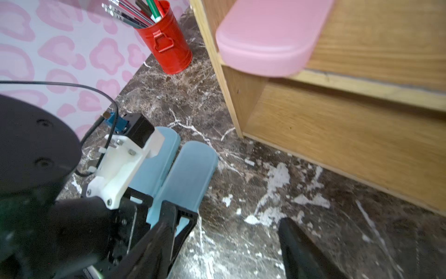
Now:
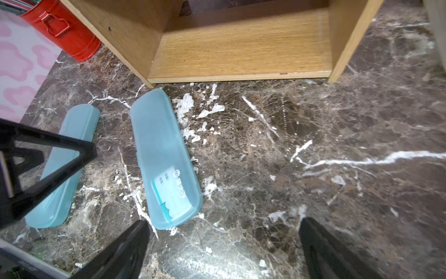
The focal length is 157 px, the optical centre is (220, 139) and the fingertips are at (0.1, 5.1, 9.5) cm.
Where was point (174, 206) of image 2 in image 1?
out of view
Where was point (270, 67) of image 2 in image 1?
[412, 189]
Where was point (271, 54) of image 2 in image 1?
[415, 172]
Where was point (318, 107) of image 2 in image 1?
out of view
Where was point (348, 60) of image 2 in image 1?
out of view
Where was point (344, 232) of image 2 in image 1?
out of view
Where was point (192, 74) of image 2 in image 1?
[300, 151]
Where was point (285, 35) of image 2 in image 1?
[440, 153]
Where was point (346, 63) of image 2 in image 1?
out of view
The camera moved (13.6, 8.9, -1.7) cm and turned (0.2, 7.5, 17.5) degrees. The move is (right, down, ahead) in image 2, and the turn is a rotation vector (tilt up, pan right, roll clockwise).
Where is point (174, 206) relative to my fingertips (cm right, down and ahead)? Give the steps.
Same point in image 1: out of view, so can't triangulate
Depth: about 20.4 cm
Right of the camera: about -6.1 cm
Down from the camera: about 8.1 cm
Offset = (right, down, depth) - fingertips = (-6.1, 8.1, 20.4) - (0.1, 5.1, 9.5) = (-6.2, 3.0, 10.9) cm
Between the fingers? no
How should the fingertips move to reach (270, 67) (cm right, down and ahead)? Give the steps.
Same point in image 1: (412, 189)
Lens distortion: small
Corrected for the turn = (412, 189) rotated by (-0.2, -7.5, -17.5) degrees = (373, 134)
Parallax in x = 373 - 270 = 103 px
Pixels from centre = 373 - 220 = 153 px
Depth = (focal length * move right - pixels from centre * move ahead) / parallax = (157 * 13.6 - 153 * (-1.7)) / 103 = (2135.2 - (-260.1)) / 103 = 2395.3 / 103 = 23.3 cm
Right of the camera: about 7.4 cm
Down from the camera: about -10.1 cm
Offset = (right, down, depth) - fingertips = (7.4, -10.1, 23.3) - (0.1, 5.1, 9.5) = (7.3, -15.2, 13.8) cm
Between the fingers? no
